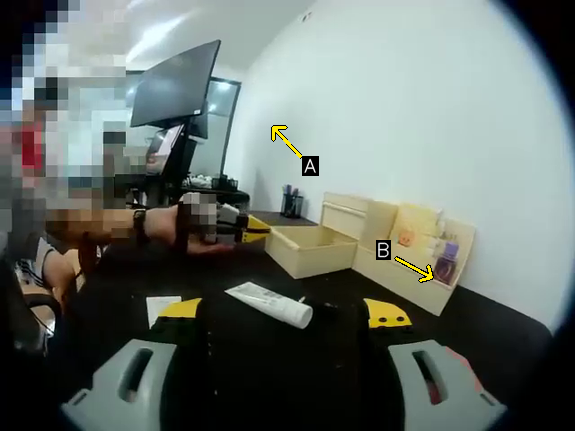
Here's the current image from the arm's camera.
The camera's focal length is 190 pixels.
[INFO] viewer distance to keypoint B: 0.25 meters
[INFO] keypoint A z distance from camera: 1.22 meters
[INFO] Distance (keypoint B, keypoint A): 1.25 meters
